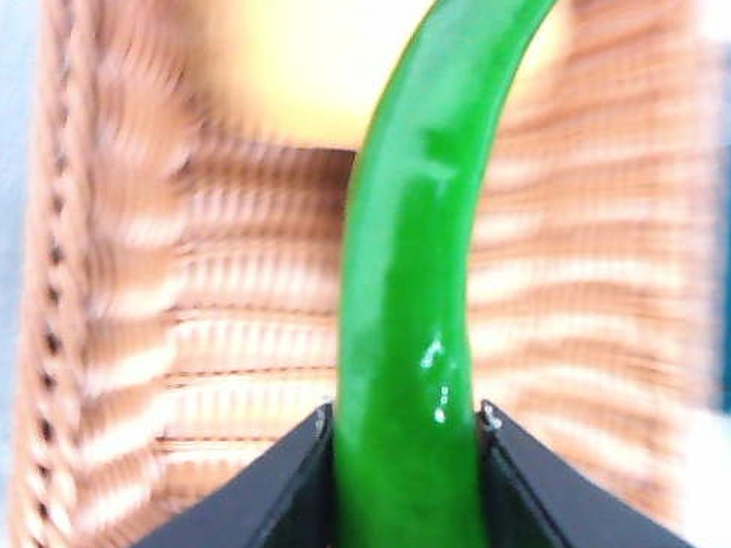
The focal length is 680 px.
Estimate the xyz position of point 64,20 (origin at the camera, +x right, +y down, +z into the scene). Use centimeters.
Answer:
(-7.7, -6.5, 18.2)

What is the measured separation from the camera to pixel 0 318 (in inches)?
9.08

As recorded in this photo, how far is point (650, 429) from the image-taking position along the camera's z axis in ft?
0.730

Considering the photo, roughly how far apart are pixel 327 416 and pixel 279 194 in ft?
0.480

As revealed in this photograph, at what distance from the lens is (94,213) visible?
7.90 inches

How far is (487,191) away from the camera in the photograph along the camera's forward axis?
273 mm

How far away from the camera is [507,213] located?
27.0 cm

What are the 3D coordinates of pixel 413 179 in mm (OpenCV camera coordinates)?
(7, -14, 99)

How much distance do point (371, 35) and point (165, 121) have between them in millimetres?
77

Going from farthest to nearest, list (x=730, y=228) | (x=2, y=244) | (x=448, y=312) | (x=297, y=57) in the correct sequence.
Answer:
1. (x=730, y=228)
2. (x=2, y=244)
3. (x=297, y=57)
4. (x=448, y=312)

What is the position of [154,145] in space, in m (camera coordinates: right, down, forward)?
(-0.069, -0.042, 0.231)

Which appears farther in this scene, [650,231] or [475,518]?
[650,231]

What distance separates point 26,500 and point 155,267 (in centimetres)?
8.2

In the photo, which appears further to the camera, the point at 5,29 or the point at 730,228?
the point at 730,228

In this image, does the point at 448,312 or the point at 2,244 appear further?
the point at 2,244

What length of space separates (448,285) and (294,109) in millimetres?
136

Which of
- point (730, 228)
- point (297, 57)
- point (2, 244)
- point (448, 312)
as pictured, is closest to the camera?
point (448, 312)

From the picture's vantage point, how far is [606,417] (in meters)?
0.235

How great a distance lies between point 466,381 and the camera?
100 millimetres

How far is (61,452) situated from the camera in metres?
0.188

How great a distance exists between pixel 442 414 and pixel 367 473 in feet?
0.046

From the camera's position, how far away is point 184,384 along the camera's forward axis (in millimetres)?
240

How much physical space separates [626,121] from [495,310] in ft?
0.280
